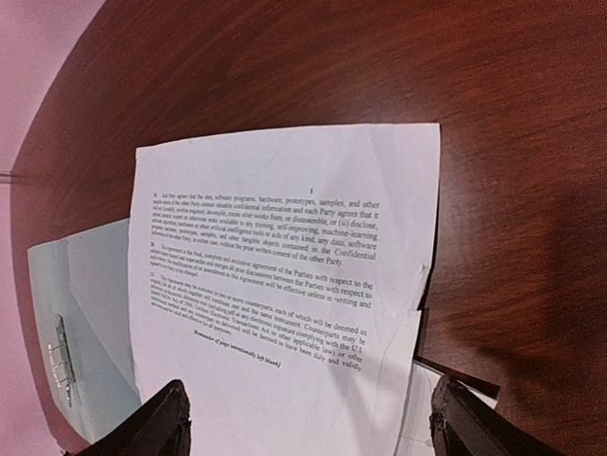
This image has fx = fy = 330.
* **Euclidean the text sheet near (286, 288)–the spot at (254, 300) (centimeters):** 2.2
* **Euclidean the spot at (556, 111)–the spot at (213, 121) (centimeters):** 18.0
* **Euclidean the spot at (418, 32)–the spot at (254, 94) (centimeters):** 9.3
